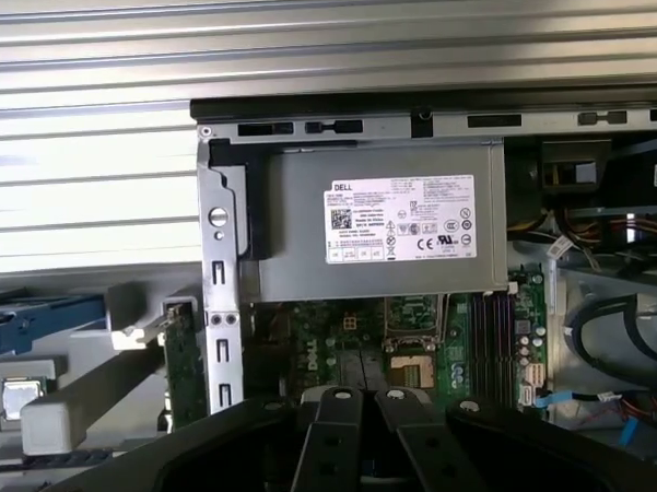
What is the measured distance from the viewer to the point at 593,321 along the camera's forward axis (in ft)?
1.268

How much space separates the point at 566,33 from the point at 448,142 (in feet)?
0.800

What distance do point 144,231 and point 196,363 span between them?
125mm

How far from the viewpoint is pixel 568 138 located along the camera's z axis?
8.63 inches

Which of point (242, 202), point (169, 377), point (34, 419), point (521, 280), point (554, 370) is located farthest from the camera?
point (554, 370)

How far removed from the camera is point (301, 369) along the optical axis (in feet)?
1.213

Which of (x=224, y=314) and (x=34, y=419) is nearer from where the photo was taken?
(x=224, y=314)

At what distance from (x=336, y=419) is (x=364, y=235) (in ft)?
0.428

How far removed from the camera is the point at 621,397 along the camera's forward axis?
0.378 metres

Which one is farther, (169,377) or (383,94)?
(169,377)

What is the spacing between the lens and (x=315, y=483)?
0.075 m

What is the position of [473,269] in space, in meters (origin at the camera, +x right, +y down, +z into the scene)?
(0.076, 0.012, 0.224)

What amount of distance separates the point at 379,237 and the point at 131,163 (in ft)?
0.844

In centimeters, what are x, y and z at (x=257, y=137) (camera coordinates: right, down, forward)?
(-3.5, -5.3, 21.0)

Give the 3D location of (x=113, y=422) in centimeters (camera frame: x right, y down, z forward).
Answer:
(-18.9, 15.5, 37.6)

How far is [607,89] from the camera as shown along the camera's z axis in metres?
0.210

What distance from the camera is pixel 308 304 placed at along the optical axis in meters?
0.367

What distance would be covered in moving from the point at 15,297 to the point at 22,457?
0.441 ft

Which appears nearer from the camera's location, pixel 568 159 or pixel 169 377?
pixel 568 159

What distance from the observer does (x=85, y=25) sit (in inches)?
14.46

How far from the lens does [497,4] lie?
0.366m

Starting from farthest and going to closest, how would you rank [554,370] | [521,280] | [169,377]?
[554,370]
[521,280]
[169,377]

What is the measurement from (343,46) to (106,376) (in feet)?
1.046
